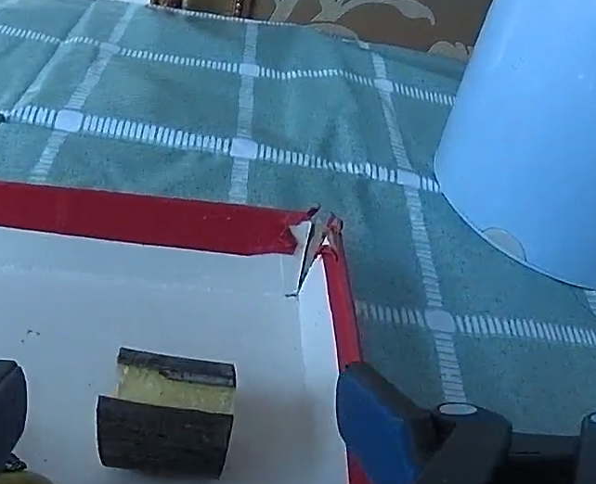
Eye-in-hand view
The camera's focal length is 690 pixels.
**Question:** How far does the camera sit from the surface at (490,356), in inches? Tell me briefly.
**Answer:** The depth of the surface at (490,356) is 11 inches.

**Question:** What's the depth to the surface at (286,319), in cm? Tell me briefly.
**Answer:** The estimated depth of the surface at (286,319) from the camera is 25 centimetres.

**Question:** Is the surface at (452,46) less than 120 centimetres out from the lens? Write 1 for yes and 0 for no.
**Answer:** 1

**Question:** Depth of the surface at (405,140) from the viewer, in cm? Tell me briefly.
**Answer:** From where the picture was taken, the surface at (405,140) is about 40 centimetres away.

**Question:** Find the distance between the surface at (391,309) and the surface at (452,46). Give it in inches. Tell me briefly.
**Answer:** Measured in 3D, the distance from the surface at (391,309) to the surface at (452,46) is 15 inches.

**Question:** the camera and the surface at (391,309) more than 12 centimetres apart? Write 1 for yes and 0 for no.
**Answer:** 1

